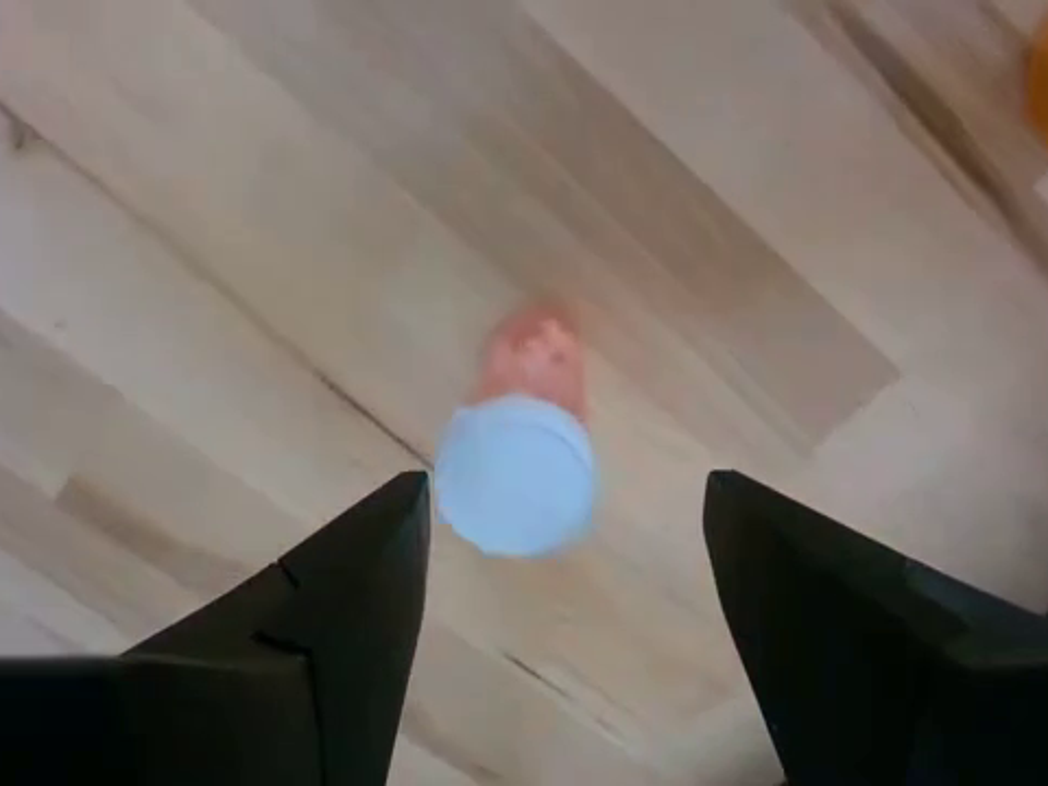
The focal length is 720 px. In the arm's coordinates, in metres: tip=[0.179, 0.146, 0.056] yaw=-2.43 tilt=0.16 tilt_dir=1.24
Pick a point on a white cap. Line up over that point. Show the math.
White cap: pixel (516, 468)
Spot straight below the gripper: (584, 476)
Offset right in the image ≈ -0.011 m
Offset up in the image ≈ 0.002 m
Image right, in the arm's axes = (cos(yaw), sin(yaw)) = (cos(-2.43), sin(-2.43)) = (-0.757, -0.653)
Image up, in the arm's axes = (-sin(yaw), cos(yaw)) = (0.653, -0.757)
Move = offset right × image right + offset up × image up = -0.011 × (-0.757, -0.653) + 0.002 × (0.653, -0.757) = (0.010, 0.006) m
Goal = tip + move = (0.179, 0.146) + (0.010, 0.006) = (0.189, 0.152) m
Distance to move = √(0.010² + 0.006²) = 0.012 m
Lined up before moving (within 0.02 m)? 0.012 < 0.02, so yes
